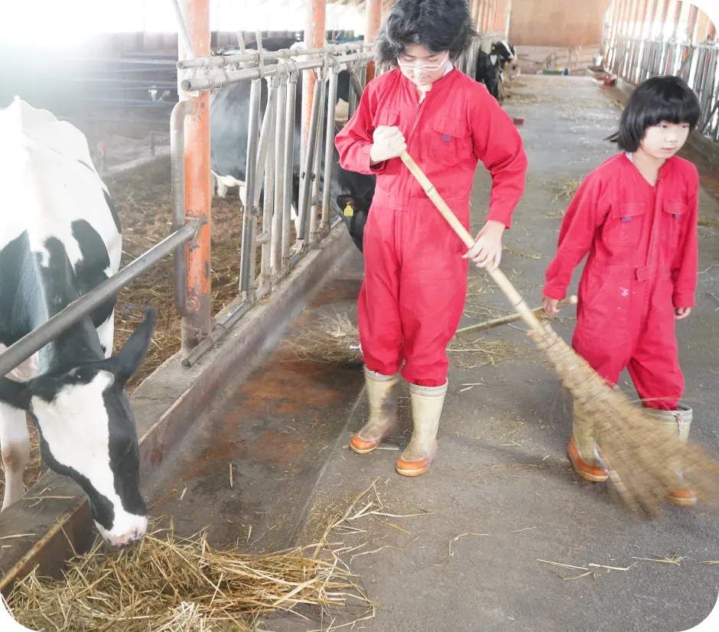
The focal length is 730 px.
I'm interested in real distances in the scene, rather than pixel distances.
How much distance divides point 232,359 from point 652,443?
6.74 feet

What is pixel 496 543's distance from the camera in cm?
245

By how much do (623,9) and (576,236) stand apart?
3189 centimetres

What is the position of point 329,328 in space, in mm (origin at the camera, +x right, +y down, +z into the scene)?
(-181, 76, 4348)

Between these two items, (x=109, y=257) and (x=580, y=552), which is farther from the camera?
(x=109, y=257)

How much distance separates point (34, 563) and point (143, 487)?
0.65m

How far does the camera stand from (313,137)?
15.2ft

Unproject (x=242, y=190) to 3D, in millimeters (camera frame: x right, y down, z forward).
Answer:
(-936, -1003, 5785)

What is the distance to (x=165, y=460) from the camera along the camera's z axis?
3000mm

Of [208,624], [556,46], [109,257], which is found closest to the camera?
[208,624]

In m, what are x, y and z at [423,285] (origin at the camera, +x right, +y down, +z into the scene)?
(0.23, -0.11, 2.58)

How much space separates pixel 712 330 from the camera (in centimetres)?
426

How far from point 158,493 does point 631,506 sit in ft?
5.85

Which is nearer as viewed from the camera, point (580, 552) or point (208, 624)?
point (208, 624)

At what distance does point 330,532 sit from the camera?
98.1 inches

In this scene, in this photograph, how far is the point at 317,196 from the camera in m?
4.99

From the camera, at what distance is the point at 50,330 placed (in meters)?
1.99

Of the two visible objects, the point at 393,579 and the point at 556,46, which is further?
the point at 556,46

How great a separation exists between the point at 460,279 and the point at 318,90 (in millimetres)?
2409

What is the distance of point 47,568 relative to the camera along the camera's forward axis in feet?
7.33

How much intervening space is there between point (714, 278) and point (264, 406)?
3.47 metres

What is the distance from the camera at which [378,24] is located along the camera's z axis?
6344 millimetres

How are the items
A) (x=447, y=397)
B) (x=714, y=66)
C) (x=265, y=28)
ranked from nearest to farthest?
(x=447, y=397) < (x=714, y=66) < (x=265, y=28)
